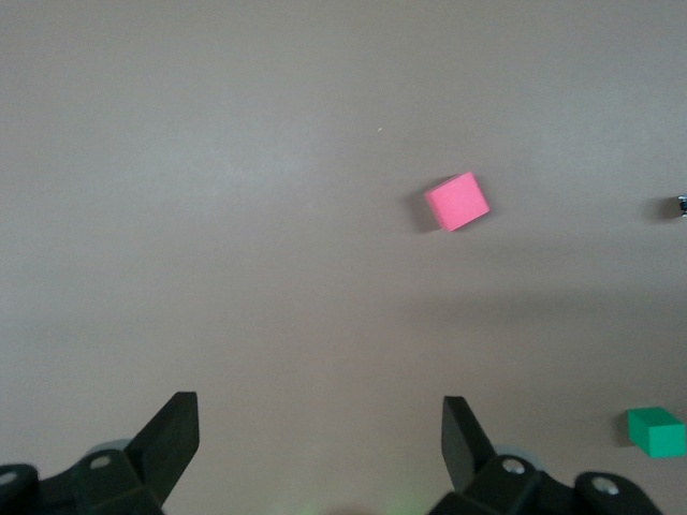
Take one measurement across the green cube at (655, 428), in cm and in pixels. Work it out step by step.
Actual size ≈ 7.2 cm
Endpoints: (654, 407), (658, 457)
Apparent size = √((658 - 654)² + (457 - 407)²) = 50 px
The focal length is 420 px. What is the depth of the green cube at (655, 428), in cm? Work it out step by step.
Depth = focal length · actual size / apparent size = 420 · 7.2 / 50 = 60.5 cm
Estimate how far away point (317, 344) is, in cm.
65.4
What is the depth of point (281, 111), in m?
0.602
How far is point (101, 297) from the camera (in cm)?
66.2
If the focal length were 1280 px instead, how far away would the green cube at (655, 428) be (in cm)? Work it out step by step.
Depth = focal length · actual size / apparent size = 1280 · 7.2 / 50 = 184.3 cm
